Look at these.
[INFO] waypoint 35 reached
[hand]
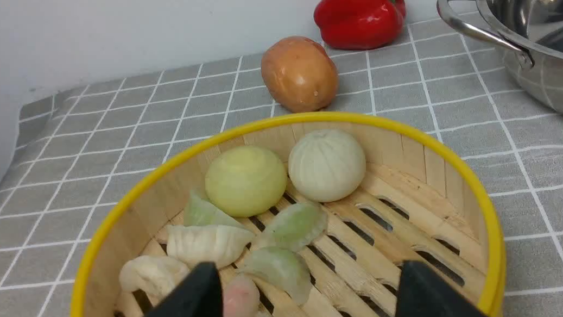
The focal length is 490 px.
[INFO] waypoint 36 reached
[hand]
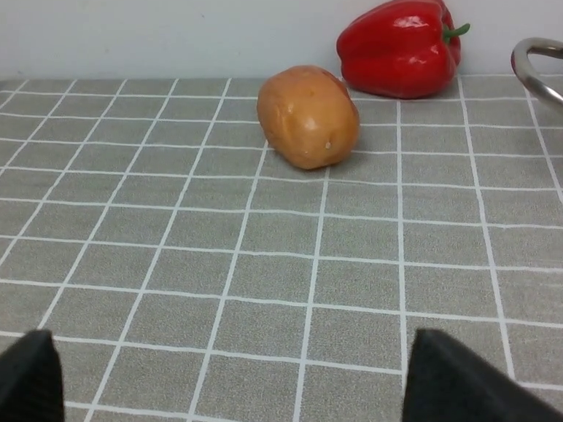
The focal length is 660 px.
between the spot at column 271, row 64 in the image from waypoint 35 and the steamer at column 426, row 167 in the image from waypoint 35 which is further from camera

spot at column 271, row 64 in the image from waypoint 35

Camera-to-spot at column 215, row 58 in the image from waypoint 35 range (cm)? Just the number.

57

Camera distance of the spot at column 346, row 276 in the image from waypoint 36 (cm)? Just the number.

36

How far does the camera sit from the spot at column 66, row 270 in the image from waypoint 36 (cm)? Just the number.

37

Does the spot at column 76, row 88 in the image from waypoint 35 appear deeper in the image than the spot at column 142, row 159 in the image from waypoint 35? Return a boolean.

true

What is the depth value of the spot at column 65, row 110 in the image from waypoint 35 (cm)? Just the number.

55

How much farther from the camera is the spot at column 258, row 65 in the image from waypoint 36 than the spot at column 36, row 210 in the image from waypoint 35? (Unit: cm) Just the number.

15

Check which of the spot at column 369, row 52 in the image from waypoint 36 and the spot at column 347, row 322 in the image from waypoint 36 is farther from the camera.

spot at column 369, row 52 in the image from waypoint 36

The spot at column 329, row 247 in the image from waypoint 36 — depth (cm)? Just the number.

38

